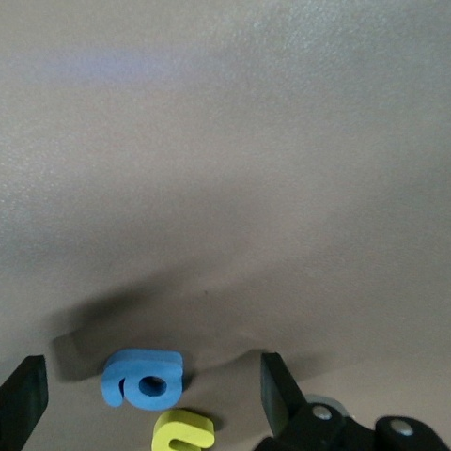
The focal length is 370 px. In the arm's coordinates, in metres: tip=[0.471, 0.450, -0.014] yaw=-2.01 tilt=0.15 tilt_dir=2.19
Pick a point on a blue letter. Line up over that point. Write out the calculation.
Blue letter: at (144, 379)
Spot straight below the gripper: (154, 359)
Gap right in the image ≈ -0.003 m
Gap up in the image ≈ 0.000 m
Image right, in the arm's axes = (cos(yaw), sin(yaw)) = (cos(-2.01), sin(-2.01)) = (-0.425, -0.905)
Image up, in the arm's axes = (-sin(yaw), cos(yaw)) = (0.905, -0.425)
Move = gap right × image right + gap up × image up = -0.003 × (-0.425, -0.905) + 0.000 × (0.905, -0.425) = (0.001, 0.003) m
Goal = tip + move = (0.471, 0.450) + (0.001, 0.003) = (0.472, 0.453) m
Distance to move = √(0.001² + 0.003²) = 0.003 m
Already lined up (within 0.02 m)? 0.003 < 0.02, so yes
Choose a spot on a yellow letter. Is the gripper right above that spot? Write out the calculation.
Yellow letter: at (182, 431)
Spot straight below the gripper: (154, 359)
Gap right in the image ≈ 0.012 m
Gap up in the image ≈ -0.022 m
Image right, in the arm's axes = (cos(yaw), sin(yaw)) = (cos(-2.01), sin(-2.01)) = (-0.425, -0.905)
Image up, in the arm's axes = (-sin(yaw), cos(yaw)) = (0.905, -0.425)
Move = gap right × image right + gap up × image up = 0.012 × (-0.425, -0.905) + (-0.022) × (0.905, -0.425) = (-0.025, -0.002) m
Goal = tip + move = (0.471, 0.450) + (-0.025, -0.002) = (0.446, 0.448) m
Distance to move = √((-0.025)² + (-0.002)²) = 0.025 m
Lined up (within 0.02 m)? 0.025 ≥ 0.02, so no
